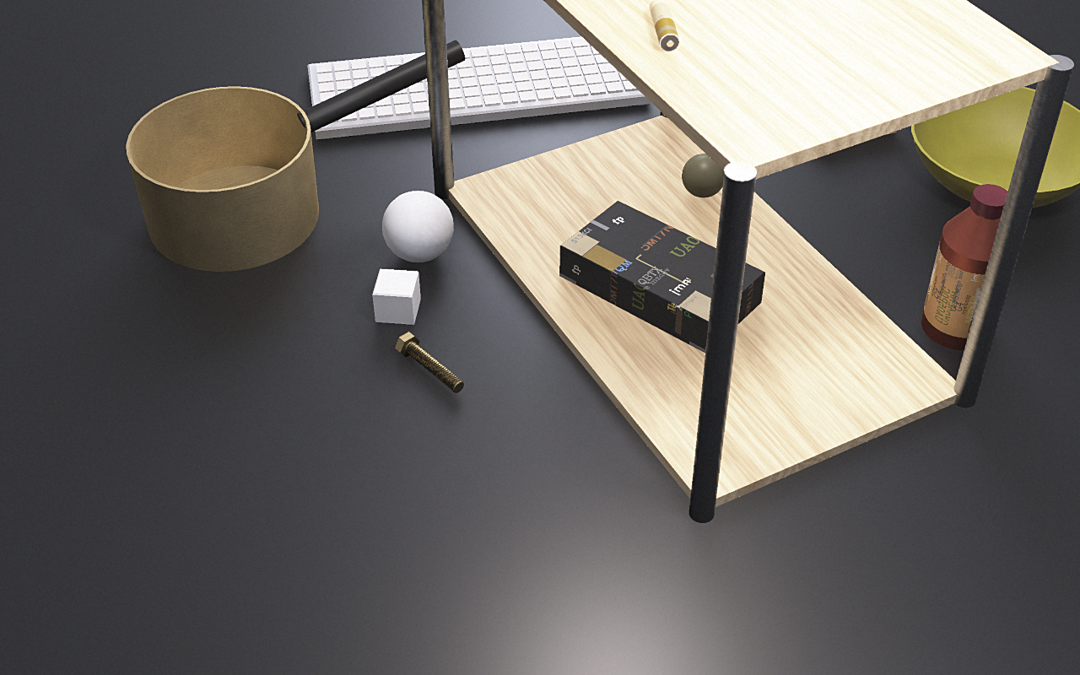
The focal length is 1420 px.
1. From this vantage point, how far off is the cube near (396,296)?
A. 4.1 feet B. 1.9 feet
A. 4.1 feet
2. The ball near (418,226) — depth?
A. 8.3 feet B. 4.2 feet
B. 4.2 feet
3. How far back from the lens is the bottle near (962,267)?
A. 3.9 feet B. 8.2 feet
A. 3.9 feet
